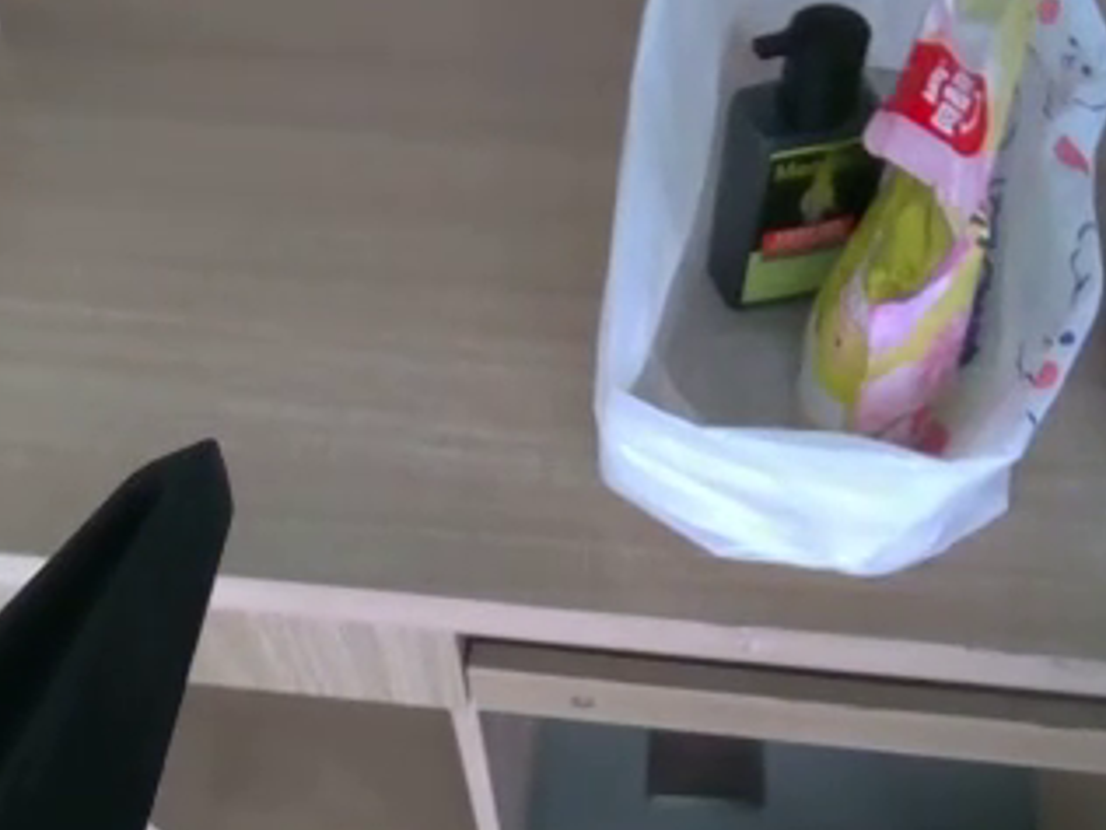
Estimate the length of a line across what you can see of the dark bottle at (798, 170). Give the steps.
Real span ≈ 12.3 cm
Endpoints: (783, 298), (818, 6)
Span in the image = √((818 − 783)² + (298 − 6)²) = 294 px
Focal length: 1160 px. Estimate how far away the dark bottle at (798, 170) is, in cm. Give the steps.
Distance = focal length × real span / span in the image = 1160 × 12.3 / 294 = 48.5 cm
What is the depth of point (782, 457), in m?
0.372
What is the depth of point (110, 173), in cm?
55.9
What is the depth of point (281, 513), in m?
0.453
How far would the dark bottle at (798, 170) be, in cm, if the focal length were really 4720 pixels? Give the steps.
Distance = focal length × real span / span in the image = 4720 × 12.3 / 294 = 197.5 cm
